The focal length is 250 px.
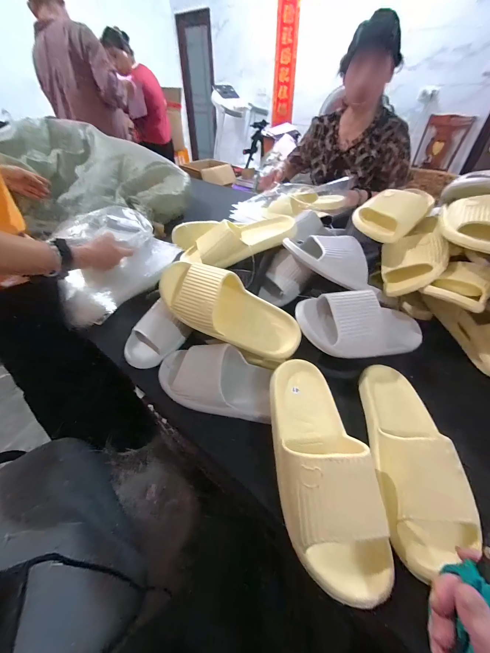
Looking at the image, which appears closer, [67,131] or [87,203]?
[87,203]

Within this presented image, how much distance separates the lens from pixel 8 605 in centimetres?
45.1

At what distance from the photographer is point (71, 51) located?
1.323 meters

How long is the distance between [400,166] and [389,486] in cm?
122.0

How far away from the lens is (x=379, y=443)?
1.128 ft

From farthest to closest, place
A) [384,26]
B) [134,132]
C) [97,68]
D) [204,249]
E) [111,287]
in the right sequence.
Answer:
[134,132]
[97,68]
[384,26]
[111,287]
[204,249]

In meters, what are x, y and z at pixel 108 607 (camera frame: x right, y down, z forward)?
(-0.261, 0.537, 0.485)

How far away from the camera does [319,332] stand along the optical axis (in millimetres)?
428

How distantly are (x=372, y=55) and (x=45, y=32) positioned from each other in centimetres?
159.4

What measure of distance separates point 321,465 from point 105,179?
1134mm

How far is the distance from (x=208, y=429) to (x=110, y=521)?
29.6 centimetres

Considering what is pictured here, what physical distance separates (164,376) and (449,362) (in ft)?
1.732

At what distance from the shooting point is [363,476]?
0.277 meters

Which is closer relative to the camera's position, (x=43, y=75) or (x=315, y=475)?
(x=315, y=475)

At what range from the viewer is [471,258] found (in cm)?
48.8

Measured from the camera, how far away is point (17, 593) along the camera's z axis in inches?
18.38

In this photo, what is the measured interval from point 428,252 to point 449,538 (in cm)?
43.5

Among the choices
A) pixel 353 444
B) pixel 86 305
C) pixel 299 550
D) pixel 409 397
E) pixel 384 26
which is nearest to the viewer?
pixel 299 550

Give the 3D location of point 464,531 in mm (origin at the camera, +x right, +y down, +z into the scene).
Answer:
(246, 230, 285)

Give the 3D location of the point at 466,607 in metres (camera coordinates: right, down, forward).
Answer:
(0.177, 0.224, 0.203)

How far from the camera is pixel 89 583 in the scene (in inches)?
19.76

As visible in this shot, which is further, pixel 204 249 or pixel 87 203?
pixel 87 203

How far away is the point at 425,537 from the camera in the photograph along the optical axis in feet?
0.939
